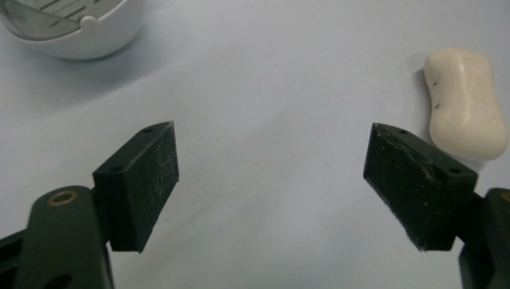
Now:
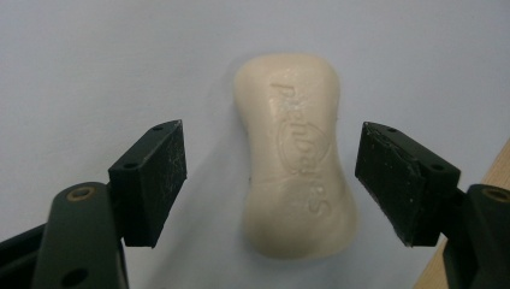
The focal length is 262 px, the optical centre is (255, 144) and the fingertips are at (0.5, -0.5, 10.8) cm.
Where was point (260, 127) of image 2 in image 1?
[454, 76]
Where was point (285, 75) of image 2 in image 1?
[470, 55]
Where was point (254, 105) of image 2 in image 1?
[450, 65]
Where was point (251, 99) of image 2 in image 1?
[447, 62]
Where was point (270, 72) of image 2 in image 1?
[460, 52]
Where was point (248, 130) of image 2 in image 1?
[437, 81]
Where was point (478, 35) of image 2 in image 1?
out of view
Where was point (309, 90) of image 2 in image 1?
[484, 66]
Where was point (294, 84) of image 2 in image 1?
[475, 60]
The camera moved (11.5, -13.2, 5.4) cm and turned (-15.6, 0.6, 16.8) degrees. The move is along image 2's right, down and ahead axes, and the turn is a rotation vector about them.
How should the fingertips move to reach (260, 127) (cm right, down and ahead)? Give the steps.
Match in image 1: (454, 76)
Lens distortion: small
Corrected for the turn = (454, 76) rotated by (15.6, -0.6, -16.8) degrees = (436, -72)
Disparity in y = -72 − 127 = -199 px
Pixels from centre = -72 − 144 = -216 px
Depth = (focal length × move down − pixels from centre × move ahead) ÷ disparity = (262 × (-13.2) − (-216) × 5.4) ÷ (-199) = (-3458.4 − (-1166.4)) ÷ (-199) = -2292 ÷ (-199) = 11.5 cm
Right of the camera = (x − centre x) × depth ÷ focal length = (260 − 255) × 11.5 ÷ 262 = 0.2 cm
Down from the camera = (y − centre y) × depth ÷ focal length = (127 − 144) × 11.5 ÷ 262 = -0.7 cm
Offset = (right, down, depth) − fingertips = (0.2, -0.7, 11.5) − (0.5, -0.5, 10.8) = (-0.3, -0.2, 0.7) cm
Is that point where the fingertips would close? maybe
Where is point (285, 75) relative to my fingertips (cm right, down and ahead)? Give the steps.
Match in image 1: (470, 55)
Lens distortion: small
Corrected for the turn = (470, 55) rotated by (15.6, -0.6, -16.8) degrees = (452, -107)
Disparity in y = -107 − 75 = -182 px
Pixels from centre = -107 − 144 = -251 px
Depth = (focal length × move down − pixels from centre × move ahead) ÷ disparity = (262 × (-13.2) − (-251) × 5.4) ÷ (-182) = (-3458.4 − (-1355.4)) ÷ (-182) = -2103 ÷ (-182) = 11.6 cm
Right of the camera = (x − centre x) × depth ÷ focal length = (285 − 255) × 11.6 ÷ 262 = 1.3 cm
Down from the camera = (y − centre y) × depth ÷ focal length = (75 − 144) × 11.6 ÷ 262 = -3.1 cm
Offset = (right, down, depth) − fingertips = (1.3, -3.1, 11.6) − (0.5, -0.5, 10.8) = (0.8, -2.6, 0.8) cm
Is that point where the fingertips would close? no
